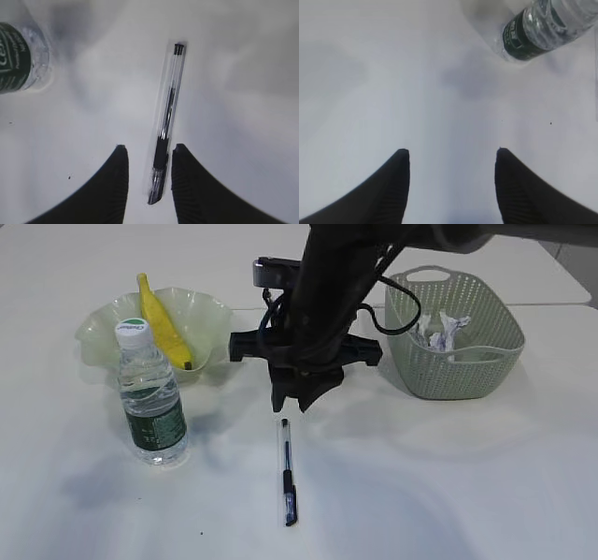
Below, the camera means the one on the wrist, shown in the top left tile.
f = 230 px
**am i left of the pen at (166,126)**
yes

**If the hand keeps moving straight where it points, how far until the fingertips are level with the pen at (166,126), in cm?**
The pen at (166,126) is 8.3 centimetres ahead.

